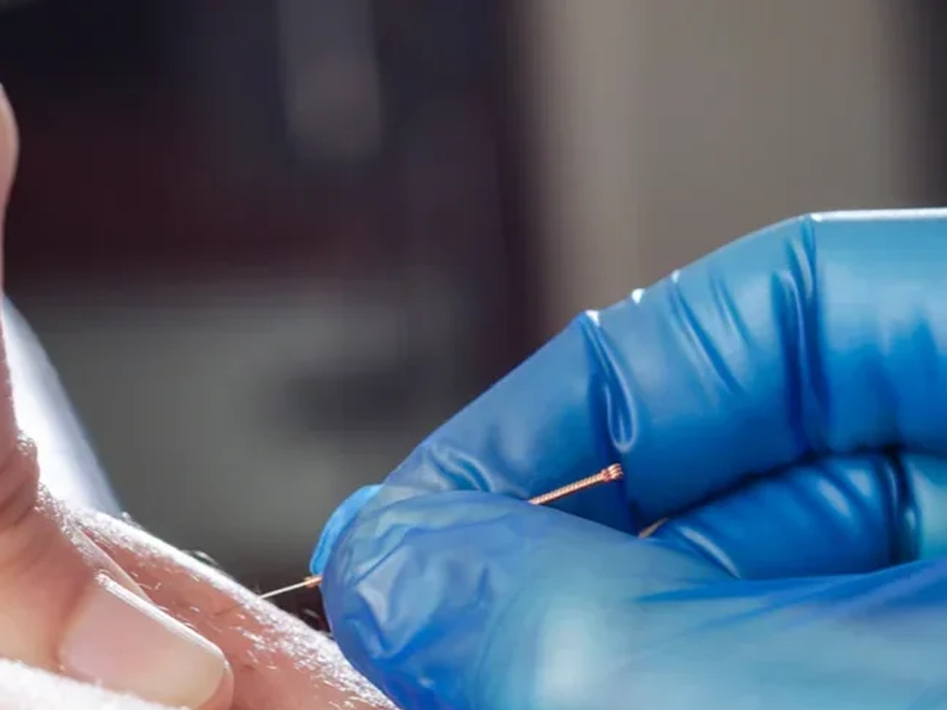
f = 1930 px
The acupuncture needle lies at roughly 17.2 cm from the camera.
